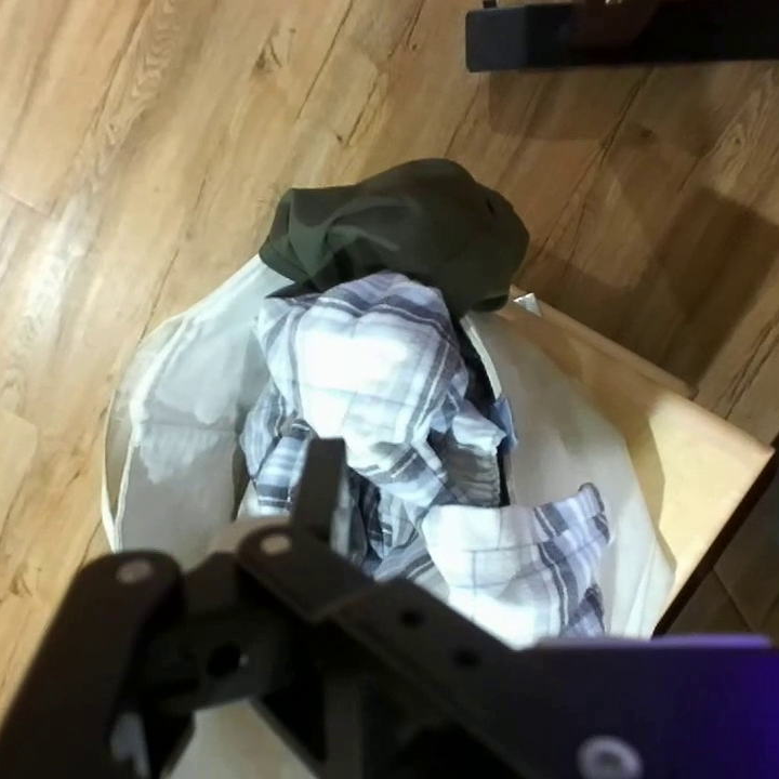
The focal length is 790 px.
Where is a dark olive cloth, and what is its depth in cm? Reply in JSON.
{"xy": [425, 223], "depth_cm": 44.8}
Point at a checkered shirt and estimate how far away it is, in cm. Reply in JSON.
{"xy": [377, 372], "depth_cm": 40.3}
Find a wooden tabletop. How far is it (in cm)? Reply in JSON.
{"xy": [699, 454], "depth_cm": 74.0}
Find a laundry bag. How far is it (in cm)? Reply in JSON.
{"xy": [186, 410], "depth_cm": 52.6}
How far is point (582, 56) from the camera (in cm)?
105.6
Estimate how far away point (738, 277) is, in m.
1.149
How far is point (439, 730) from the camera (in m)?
0.079
